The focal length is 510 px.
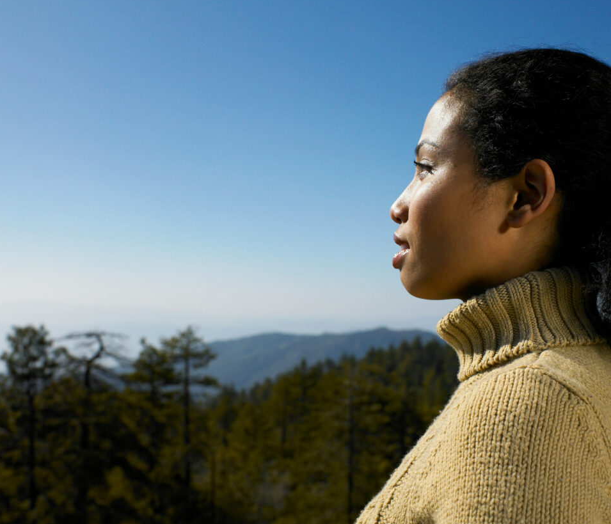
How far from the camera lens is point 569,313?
1225 millimetres

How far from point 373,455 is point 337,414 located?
2194 millimetres

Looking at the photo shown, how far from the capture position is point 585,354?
3.81 ft

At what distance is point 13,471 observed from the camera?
1427 cm

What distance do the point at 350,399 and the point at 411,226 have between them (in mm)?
18879

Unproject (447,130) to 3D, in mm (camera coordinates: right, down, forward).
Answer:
(383, -354, 1371)

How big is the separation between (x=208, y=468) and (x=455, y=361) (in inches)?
1070

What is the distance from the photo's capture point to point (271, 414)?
3471 centimetres

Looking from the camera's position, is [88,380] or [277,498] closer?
[88,380]

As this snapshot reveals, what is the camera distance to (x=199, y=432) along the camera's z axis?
66.7 ft

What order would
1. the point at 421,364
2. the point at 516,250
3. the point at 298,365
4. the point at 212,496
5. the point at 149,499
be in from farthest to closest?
1. the point at 421,364
2. the point at 298,365
3. the point at 212,496
4. the point at 149,499
5. the point at 516,250

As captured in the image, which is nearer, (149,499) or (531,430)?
(531,430)

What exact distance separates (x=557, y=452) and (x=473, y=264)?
0.49m

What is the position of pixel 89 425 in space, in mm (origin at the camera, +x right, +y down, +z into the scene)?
(-6201, 4696, 14806)

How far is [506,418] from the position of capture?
37.2 inches

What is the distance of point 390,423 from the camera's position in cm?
2093

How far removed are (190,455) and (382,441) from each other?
753 centimetres

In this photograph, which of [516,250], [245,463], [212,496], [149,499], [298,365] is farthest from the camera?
[298,365]

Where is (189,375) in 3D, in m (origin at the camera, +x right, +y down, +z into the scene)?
(-4.51, 4.39, 19.90)

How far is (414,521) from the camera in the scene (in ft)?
3.64

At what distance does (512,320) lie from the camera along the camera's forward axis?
1.20 metres

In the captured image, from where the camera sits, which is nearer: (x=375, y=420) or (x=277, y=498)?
(x=375, y=420)

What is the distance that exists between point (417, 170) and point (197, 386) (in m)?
22.3
